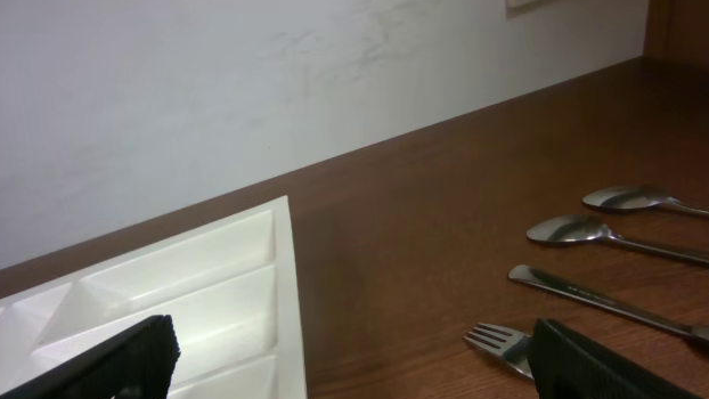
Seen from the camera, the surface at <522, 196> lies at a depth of 15.7 inches.
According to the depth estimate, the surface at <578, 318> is 10.5 inches from the camera.
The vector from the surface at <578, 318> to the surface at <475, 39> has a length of 17.5 inches.
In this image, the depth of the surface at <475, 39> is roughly 22.2 inches.
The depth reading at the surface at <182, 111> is 22.0 inches.
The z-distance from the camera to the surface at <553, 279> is 11.7 inches.
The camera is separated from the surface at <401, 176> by 20.1 inches.
